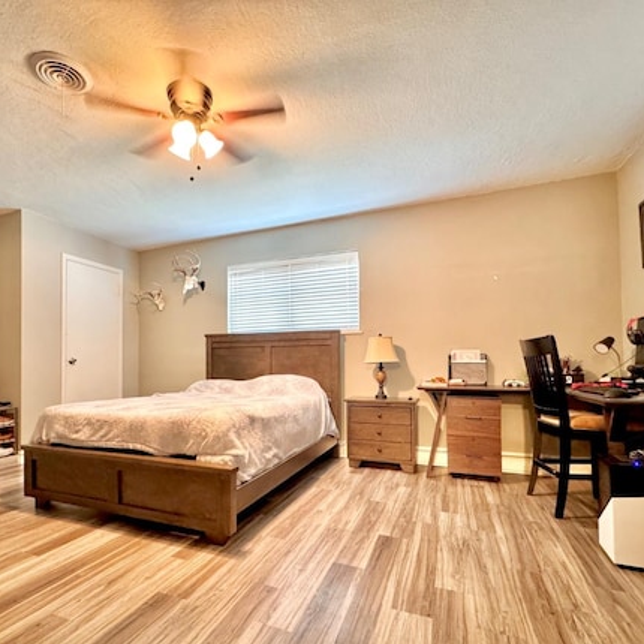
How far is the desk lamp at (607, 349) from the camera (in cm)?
304.7
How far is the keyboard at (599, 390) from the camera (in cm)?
237.9
